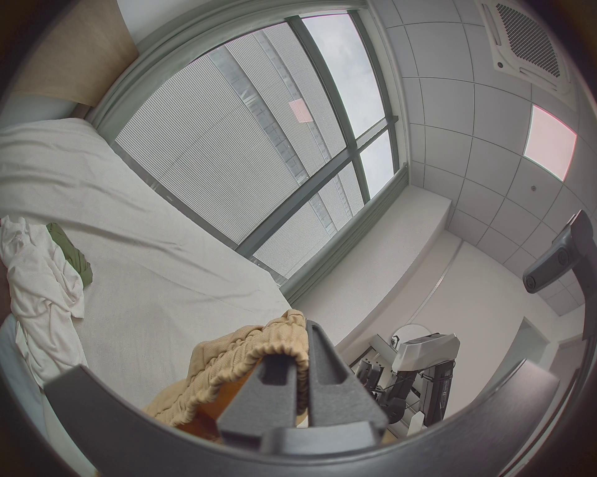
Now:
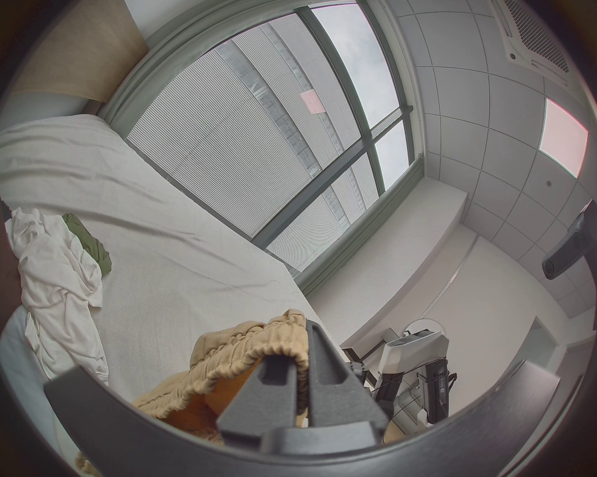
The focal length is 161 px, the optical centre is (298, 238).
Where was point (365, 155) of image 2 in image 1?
[350, 163]
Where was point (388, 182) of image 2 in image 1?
[373, 190]
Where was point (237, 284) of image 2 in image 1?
[219, 295]
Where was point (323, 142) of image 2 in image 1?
[312, 151]
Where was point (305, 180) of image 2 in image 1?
[290, 189]
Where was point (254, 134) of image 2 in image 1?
[240, 142]
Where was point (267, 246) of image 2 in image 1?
[252, 255]
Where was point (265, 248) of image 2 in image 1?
[250, 256]
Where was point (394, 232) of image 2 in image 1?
[379, 239]
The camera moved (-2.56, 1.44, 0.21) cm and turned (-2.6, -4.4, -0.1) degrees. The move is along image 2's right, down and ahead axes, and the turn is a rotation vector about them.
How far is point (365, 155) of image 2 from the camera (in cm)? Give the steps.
Same point in image 1: (350, 163)
Lens distortion: too large to triangulate
Depth by eye ≈ 162.2 cm
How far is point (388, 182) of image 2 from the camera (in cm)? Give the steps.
Same point in image 1: (373, 190)
Lens distortion: too large to triangulate
Depth by eye ≈ 210.7 cm
